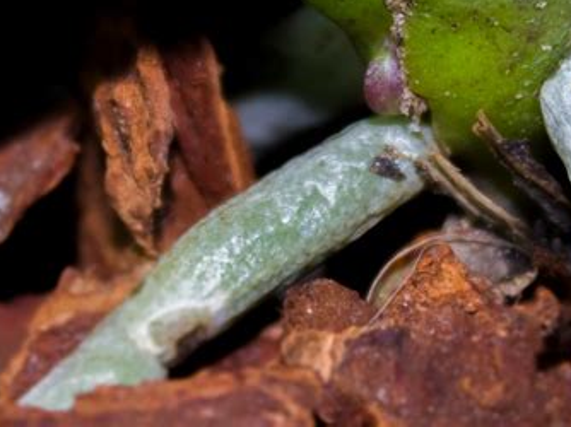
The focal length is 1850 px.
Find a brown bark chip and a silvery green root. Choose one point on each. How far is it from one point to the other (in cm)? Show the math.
Brown bark chip: pixel (135, 140), depth ≈ 12.3 cm
Silvery green root: pixel (247, 255), depth ≈ 11.3 cm
Gap in the image plane ≈ 1.1 cm
Depth gap = 12.3 − 11.3 = 1.0 cm
Straight-line distance = √(gap in the image plane² + depth gap²) = √(1.1² + 1.0²) = 1.5 cm
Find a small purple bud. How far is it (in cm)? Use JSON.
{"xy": [385, 82], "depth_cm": 11.6}
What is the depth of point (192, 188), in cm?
12.7
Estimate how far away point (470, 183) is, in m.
0.12
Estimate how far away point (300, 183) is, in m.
0.12
